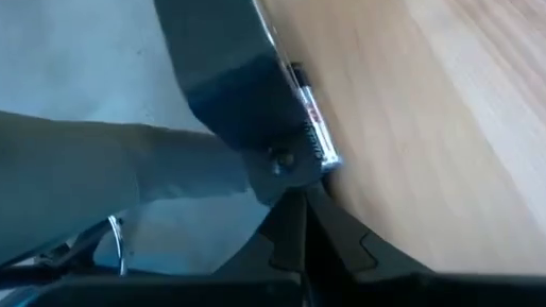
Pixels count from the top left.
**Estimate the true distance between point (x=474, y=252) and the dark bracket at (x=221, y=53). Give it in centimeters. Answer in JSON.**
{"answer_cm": 9.6}

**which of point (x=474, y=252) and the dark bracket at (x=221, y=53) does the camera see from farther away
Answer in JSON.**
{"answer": "point (x=474, y=252)"}

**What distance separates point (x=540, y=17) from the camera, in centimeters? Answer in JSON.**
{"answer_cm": 12.2}

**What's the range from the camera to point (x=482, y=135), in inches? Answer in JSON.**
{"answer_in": 4.5}

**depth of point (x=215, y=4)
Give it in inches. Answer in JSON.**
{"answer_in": 3.2}

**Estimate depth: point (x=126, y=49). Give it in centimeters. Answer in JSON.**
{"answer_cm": 119.3}

